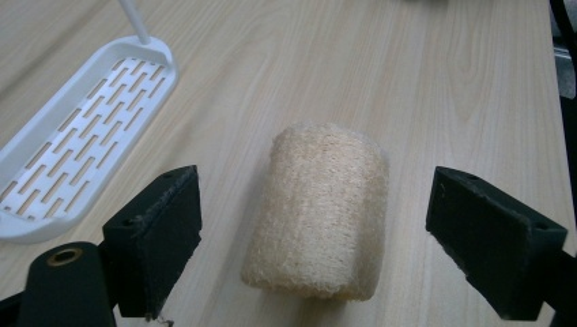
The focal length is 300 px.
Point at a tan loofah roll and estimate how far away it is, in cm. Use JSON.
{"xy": [317, 210], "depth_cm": 12.2}
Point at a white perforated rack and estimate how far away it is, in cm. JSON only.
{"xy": [75, 143], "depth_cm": 20.5}
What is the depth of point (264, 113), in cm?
22.0
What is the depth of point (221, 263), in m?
0.169
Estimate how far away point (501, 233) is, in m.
0.068
